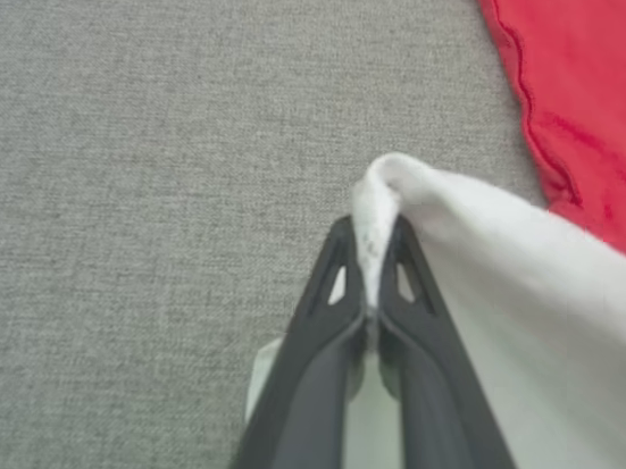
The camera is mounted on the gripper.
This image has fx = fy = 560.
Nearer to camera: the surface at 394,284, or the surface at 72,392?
surface at 394,284
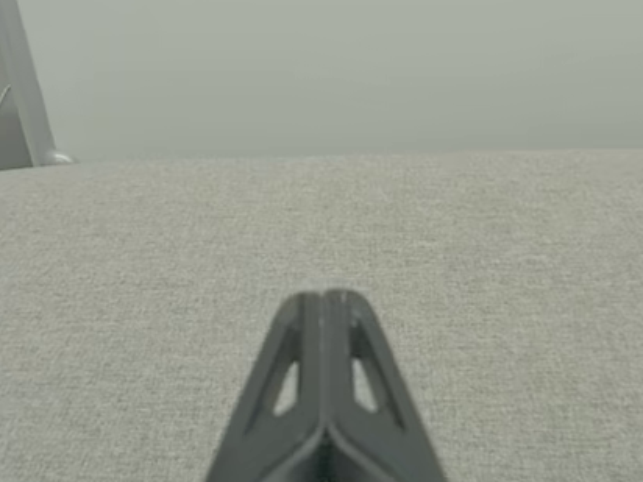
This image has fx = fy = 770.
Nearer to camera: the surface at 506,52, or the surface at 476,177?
surface at 476,177
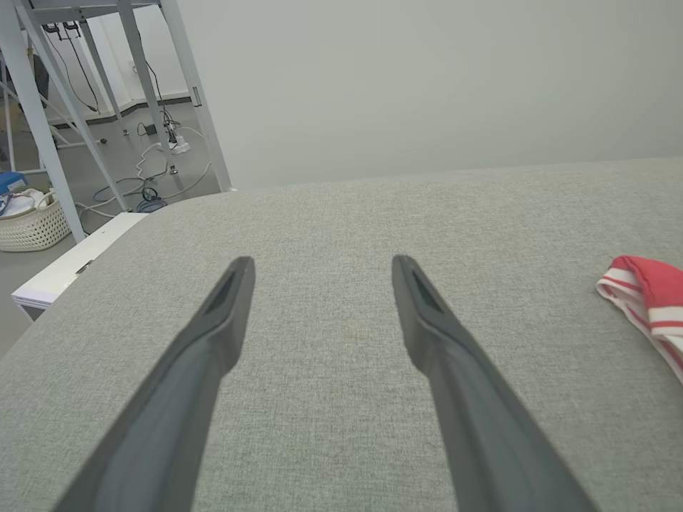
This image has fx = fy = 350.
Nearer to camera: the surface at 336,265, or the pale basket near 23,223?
surface at 336,265
